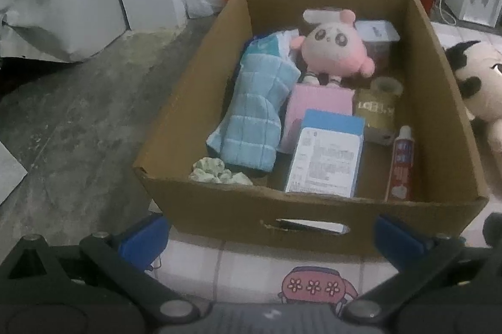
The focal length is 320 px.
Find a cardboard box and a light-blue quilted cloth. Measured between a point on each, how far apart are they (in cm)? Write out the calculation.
Cardboard box: pixel (449, 185), depth ≈ 26.0 cm
Light-blue quilted cloth: pixel (245, 138), depth ≈ 37.1 cm
Difference in the image plane ≈ 20.0 cm
Depth difference = 37.1 - 26.0 = 11.1 cm
Total distance = √(difference in the image plane² + depth difference²) = √(20.0² + 11.1²) = 22.9 cm
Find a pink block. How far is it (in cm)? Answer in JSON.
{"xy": [307, 96], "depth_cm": 41.0}
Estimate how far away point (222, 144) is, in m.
0.380
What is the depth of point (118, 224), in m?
0.789
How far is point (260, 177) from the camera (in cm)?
36.9
